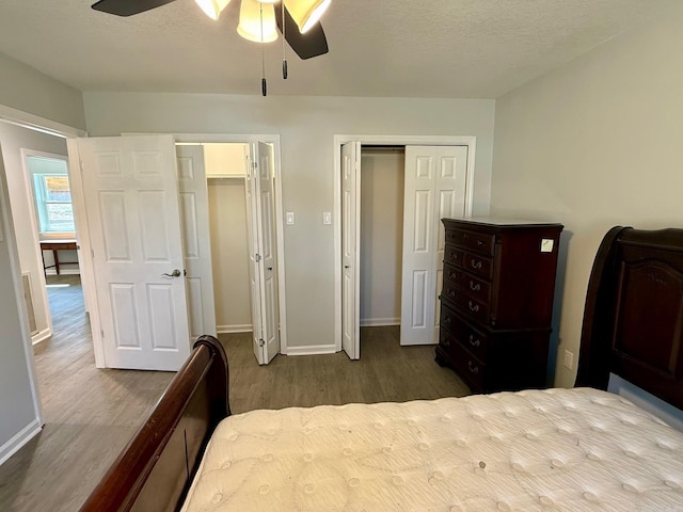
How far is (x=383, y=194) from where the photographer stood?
3.99m

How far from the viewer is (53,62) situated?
2234mm

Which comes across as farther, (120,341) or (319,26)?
(120,341)

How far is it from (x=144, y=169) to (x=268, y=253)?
1245mm

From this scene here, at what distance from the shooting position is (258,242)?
292 cm

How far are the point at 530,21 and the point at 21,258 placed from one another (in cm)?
507

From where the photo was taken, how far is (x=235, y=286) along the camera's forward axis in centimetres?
386

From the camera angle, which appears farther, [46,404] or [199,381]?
[46,404]

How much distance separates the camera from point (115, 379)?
9.51 ft

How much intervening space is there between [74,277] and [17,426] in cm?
563

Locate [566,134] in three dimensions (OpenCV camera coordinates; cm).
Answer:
(156, -84, 231)

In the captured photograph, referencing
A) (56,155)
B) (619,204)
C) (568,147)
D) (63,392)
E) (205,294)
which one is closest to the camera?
(619,204)

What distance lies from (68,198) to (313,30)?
8004mm

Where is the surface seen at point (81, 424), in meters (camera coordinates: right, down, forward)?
(-1.82, 1.18, 2.33)

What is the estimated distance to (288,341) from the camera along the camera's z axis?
336 cm

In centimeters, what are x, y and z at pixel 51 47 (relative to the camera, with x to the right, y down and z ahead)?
(-175, -126, 202)

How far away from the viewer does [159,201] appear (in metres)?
2.86

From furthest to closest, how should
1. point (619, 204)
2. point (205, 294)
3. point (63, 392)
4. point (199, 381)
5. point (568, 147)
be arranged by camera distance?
point (205, 294) > point (63, 392) > point (568, 147) > point (619, 204) > point (199, 381)

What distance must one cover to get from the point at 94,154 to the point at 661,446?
394 centimetres

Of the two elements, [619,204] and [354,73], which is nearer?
[619,204]

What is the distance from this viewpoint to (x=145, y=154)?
2.80 meters

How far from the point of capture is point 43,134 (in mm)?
3986

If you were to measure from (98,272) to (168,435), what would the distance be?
2.60 meters
